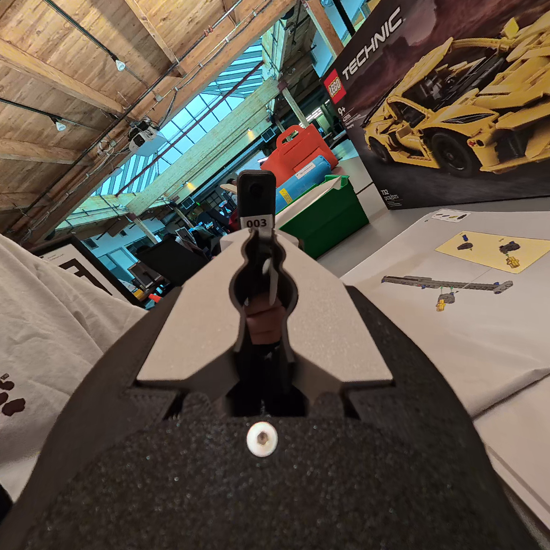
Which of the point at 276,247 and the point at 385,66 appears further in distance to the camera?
the point at 385,66

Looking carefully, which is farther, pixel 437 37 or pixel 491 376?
pixel 437 37

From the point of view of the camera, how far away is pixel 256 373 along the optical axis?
0.294 metres

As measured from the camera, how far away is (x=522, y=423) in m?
0.148

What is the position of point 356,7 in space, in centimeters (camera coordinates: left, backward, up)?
(-151.0, -462.2, 505.0)

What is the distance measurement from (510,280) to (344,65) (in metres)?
0.348

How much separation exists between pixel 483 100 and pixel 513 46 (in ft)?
0.152

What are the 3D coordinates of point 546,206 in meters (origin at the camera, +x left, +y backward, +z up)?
(-0.270, -0.262, 0.069)

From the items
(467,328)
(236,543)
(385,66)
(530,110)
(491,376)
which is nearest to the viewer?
(236,543)

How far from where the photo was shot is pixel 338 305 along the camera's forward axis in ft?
0.289

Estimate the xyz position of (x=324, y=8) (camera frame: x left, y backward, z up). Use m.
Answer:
(-0.868, -4.395, 4.812)

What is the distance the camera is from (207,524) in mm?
41

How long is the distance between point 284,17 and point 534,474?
6.732m

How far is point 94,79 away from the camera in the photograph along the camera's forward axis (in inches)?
135.10

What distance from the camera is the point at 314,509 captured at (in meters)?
0.043

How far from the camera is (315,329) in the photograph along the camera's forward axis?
0.260 ft

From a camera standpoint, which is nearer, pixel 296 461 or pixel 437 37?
pixel 296 461

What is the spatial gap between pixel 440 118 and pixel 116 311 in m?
0.520

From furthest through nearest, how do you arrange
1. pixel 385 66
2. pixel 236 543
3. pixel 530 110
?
pixel 385 66, pixel 530 110, pixel 236 543

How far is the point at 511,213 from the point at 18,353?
520 millimetres

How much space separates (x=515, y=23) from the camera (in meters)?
0.201

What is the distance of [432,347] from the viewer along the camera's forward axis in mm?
211

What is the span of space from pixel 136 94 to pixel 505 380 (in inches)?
228.70
